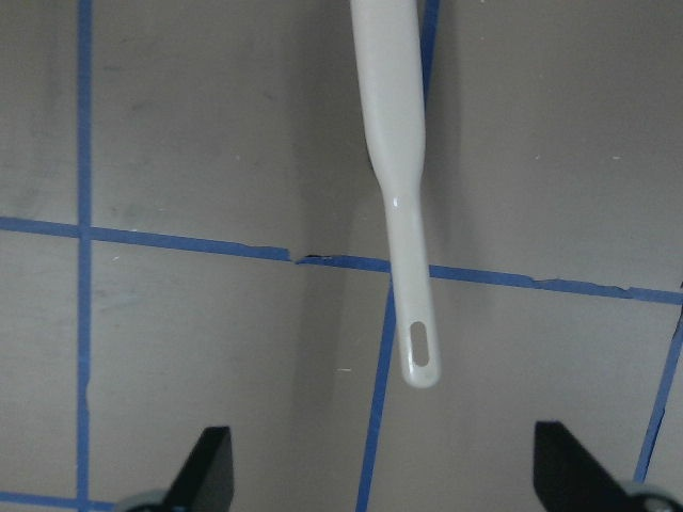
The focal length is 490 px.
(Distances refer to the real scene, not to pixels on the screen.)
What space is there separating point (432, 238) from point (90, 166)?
0.853ft

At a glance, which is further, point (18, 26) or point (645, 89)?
point (645, 89)

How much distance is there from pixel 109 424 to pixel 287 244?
0.212 meters

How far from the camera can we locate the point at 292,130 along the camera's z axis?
14.18 inches

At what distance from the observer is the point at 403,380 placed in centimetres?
40.7

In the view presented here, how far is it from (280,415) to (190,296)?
124 millimetres

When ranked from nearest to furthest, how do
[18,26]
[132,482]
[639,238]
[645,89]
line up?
[18,26] → [645,89] → [639,238] → [132,482]

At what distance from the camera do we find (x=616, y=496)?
0.359ft

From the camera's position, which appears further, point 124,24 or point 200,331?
point 200,331

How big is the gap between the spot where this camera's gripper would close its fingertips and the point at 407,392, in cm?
25.9

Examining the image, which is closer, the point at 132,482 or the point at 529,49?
the point at 529,49

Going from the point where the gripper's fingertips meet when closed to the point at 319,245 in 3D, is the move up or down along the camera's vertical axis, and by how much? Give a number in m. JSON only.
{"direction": "up", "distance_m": 0.065}

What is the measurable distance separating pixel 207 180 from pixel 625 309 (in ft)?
1.136

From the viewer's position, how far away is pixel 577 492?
0.389 ft

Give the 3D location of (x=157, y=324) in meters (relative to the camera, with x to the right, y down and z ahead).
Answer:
(-0.150, 0.057, 0.388)

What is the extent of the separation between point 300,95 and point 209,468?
286 millimetres

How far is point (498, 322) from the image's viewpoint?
1.307ft

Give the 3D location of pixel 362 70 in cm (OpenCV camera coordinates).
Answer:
(0.9, -11.2, 30.4)

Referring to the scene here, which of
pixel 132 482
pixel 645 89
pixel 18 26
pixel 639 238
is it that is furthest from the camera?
pixel 132 482

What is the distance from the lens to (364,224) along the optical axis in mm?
377

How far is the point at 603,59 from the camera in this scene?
0.357 metres

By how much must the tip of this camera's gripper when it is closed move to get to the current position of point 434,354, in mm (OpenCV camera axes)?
(43, 3, 145)

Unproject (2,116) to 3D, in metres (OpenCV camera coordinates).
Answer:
(-0.247, -0.097, 0.350)

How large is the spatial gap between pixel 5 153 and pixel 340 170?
24.3 cm

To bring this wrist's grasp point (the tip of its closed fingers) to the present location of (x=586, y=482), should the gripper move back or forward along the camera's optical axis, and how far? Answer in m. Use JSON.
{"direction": "back", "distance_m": 0.046}

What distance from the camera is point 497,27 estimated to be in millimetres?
348

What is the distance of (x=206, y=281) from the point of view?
382 mm
